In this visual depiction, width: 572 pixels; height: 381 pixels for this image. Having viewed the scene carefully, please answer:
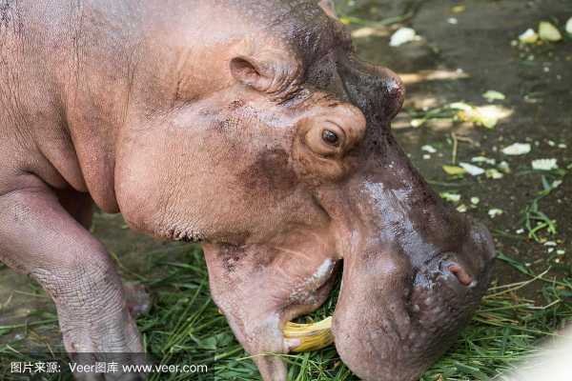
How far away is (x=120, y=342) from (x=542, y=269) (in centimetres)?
187

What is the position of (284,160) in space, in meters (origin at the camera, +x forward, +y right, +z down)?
(2.67, 0.00, -0.09)

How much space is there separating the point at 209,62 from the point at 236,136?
0.25 meters

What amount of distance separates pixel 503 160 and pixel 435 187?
0.45 metres

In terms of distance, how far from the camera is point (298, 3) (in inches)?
110

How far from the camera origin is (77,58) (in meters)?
2.88

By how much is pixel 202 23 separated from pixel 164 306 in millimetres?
1599

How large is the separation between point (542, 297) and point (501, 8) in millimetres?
3322

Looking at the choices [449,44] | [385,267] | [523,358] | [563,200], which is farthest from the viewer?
[449,44]

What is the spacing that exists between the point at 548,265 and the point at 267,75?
1.90 m

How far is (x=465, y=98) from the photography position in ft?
17.7

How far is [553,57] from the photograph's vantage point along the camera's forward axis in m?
5.73

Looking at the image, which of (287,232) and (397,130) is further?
(397,130)

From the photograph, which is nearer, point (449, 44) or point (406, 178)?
point (406, 178)

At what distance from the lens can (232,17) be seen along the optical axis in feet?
8.95

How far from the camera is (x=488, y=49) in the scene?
5930 millimetres

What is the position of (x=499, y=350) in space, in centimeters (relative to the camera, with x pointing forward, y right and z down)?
(319, 75, 57)

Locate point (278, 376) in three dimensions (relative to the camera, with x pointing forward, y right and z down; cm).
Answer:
(298, -2, 62)

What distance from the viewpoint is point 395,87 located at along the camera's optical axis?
9.09ft

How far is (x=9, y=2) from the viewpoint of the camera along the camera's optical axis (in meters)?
2.95

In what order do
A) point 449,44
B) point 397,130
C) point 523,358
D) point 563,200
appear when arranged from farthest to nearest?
point 449,44
point 397,130
point 563,200
point 523,358

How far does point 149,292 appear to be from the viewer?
4.05 meters

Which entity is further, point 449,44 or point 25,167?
point 449,44
